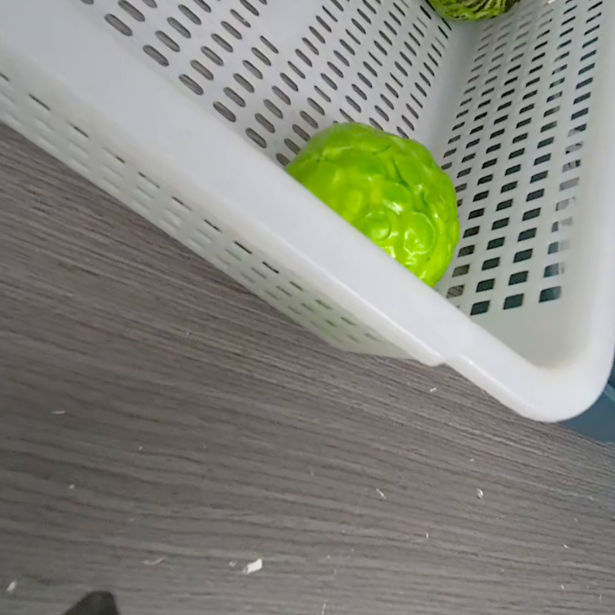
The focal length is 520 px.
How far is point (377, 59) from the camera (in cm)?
29.2
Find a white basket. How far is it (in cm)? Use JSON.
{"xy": [165, 25], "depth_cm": 21.7}
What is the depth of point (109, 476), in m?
0.166
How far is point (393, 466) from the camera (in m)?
0.231
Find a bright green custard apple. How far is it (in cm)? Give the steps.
Position in the image: (371, 174)
Opposite edges: (320, 131), (457, 240)
Size in the image = √((457 − 320)² + (240 − 131)²) = 175 px
Actual size ≈ 6.1 cm
Distance from the camera = focal length × actual size ÷ size in the image = 520 × 6.1 ÷ 175 = 18.1 cm
